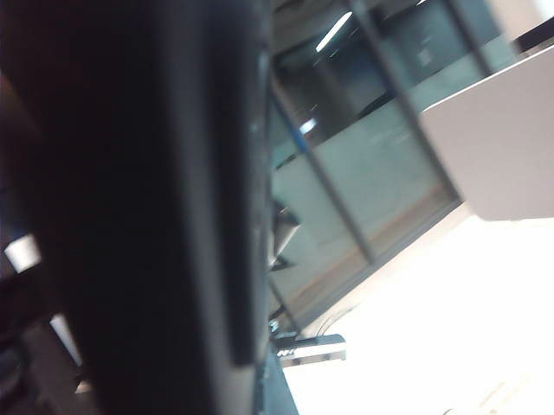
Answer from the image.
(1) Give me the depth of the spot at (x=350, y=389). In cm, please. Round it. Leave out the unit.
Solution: 72
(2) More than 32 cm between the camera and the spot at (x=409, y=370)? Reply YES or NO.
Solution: YES.
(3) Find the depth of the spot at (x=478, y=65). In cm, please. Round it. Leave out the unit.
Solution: 392
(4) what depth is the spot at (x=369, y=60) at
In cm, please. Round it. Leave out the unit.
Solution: 379
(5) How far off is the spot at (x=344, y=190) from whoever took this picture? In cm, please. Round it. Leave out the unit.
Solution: 376
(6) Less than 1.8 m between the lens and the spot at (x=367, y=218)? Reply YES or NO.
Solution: NO.
